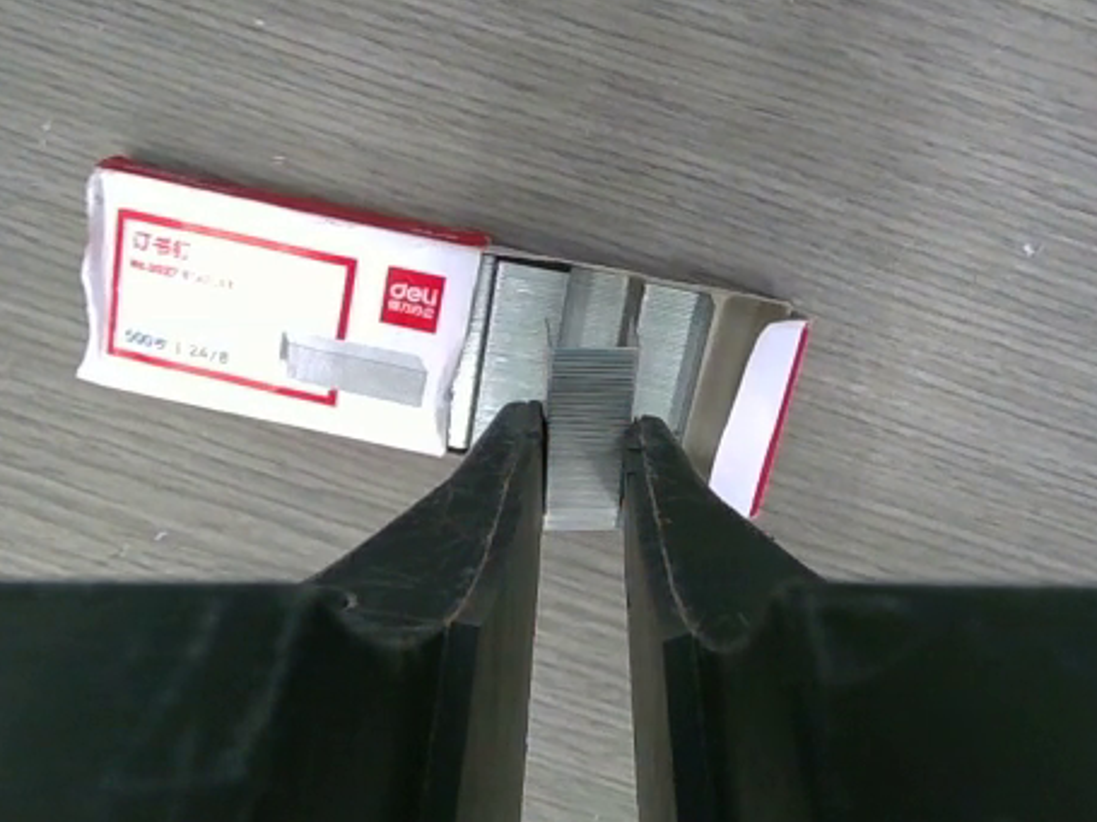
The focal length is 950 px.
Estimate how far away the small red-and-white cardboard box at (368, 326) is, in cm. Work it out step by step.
Actual size ≈ 12.3 cm
Edge pixels: (84, 266), (784, 414)
Apparent size = √((784 - 84)² + (414 - 266)²) = 715 px
Depth = focal length × actual size / apparent size = 950 × 12.3 / 715 = 16.3 cm
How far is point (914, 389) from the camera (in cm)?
17.2
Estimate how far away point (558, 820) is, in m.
0.197
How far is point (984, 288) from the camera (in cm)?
16.7
